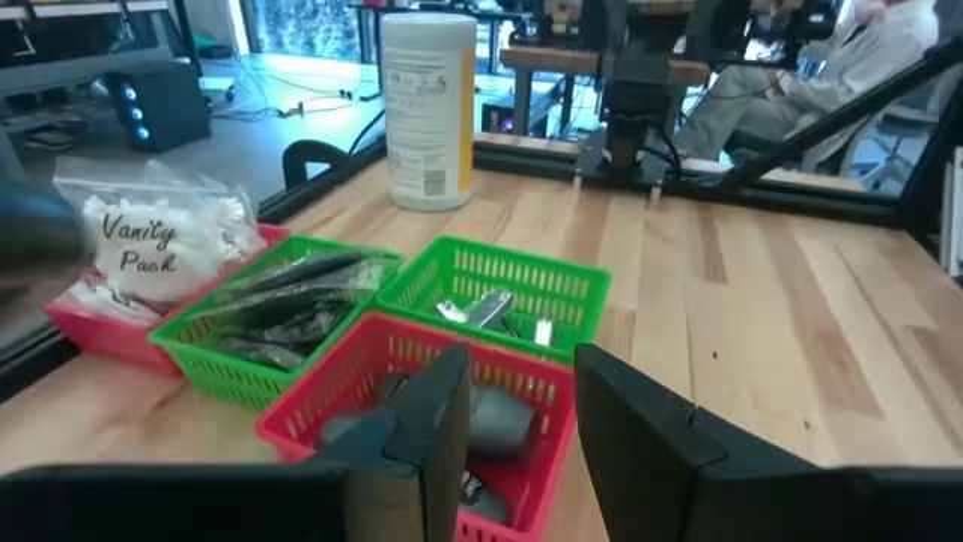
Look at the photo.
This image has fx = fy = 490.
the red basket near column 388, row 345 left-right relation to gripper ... left
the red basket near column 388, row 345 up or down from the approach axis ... down
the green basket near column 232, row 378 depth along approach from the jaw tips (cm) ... 16.6
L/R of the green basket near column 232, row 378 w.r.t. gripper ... left
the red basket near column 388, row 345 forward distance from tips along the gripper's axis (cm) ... 19.8
